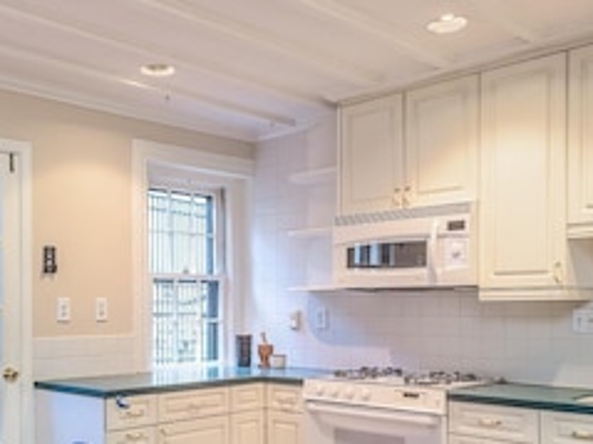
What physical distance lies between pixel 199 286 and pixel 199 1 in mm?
2197

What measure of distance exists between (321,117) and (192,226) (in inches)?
40.2

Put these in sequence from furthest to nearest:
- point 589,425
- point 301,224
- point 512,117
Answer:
point 301,224 → point 512,117 → point 589,425

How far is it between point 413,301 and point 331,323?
54 centimetres

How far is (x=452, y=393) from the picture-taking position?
3.39 metres

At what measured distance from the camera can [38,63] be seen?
132 inches

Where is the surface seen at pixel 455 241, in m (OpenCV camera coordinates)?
(0.72, 0.11, 3.71)

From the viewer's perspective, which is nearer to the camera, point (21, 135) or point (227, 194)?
point (21, 135)

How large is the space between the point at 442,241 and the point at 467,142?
0.48 metres

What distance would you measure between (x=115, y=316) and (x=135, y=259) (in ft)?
1.14

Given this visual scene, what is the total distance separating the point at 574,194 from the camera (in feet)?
11.4

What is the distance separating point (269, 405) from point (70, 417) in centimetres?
115

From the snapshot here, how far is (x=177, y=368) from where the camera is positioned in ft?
14.0

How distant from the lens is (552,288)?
3.50 m

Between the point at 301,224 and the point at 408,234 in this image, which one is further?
the point at 301,224

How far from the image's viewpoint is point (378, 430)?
352 cm

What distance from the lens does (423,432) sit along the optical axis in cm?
339

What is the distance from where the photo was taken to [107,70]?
11.7 ft

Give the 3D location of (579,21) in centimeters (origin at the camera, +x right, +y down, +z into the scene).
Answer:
(111, -79, 341)

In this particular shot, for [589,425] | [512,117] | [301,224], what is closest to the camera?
[589,425]

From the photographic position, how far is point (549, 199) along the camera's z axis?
139 inches

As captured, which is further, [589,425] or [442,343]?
[442,343]

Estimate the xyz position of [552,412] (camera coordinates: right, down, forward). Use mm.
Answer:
(1003, 786, 3142)
